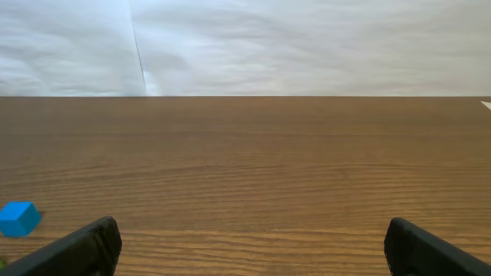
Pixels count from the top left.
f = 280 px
- Compute the distance from the fingertips to the blue cube near (18, 218). Tell me briefly.
- Close to 12.6 in.
